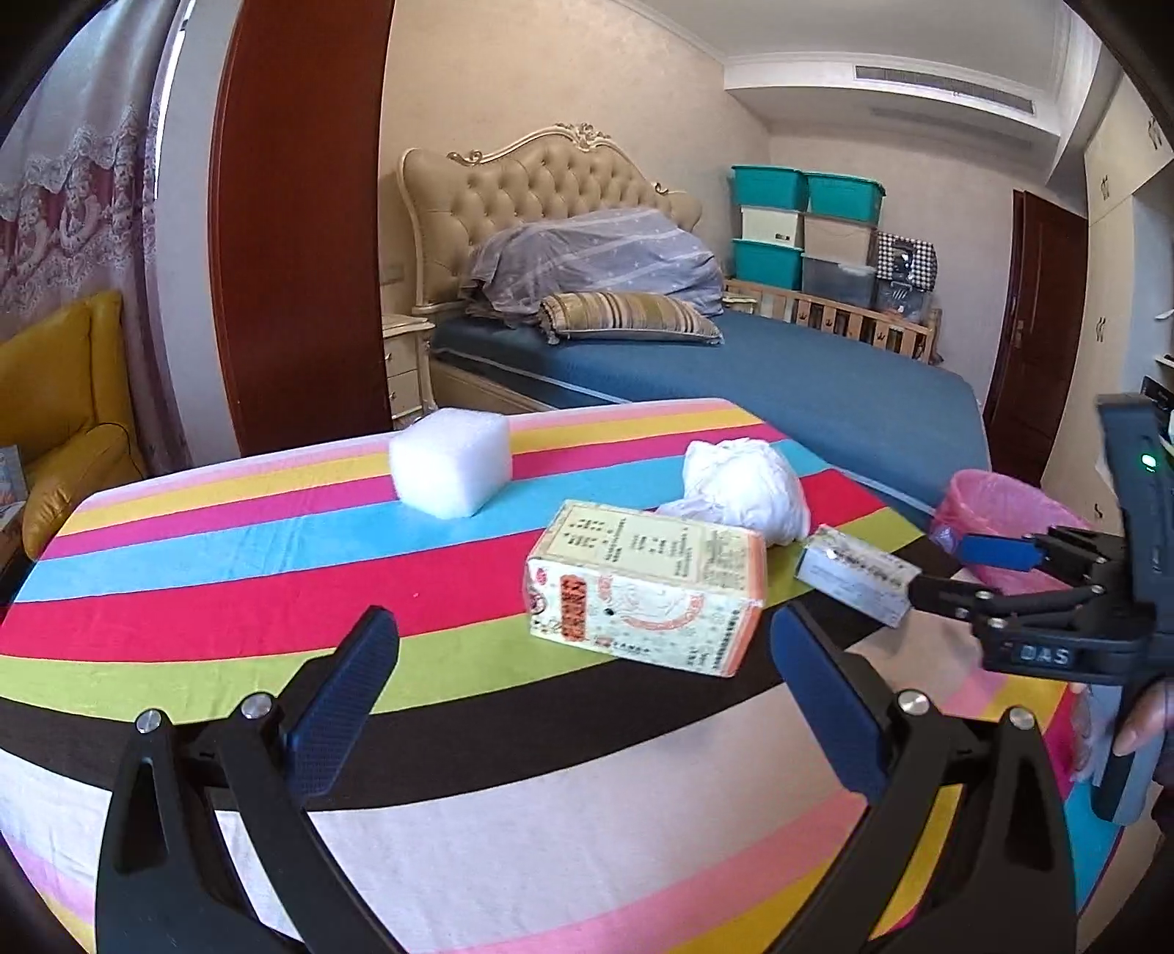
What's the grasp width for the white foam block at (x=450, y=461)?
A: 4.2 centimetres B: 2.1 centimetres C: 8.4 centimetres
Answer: C: 8.4 centimetres
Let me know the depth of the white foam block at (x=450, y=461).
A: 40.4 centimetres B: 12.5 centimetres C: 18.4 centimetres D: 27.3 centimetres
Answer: D: 27.3 centimetres
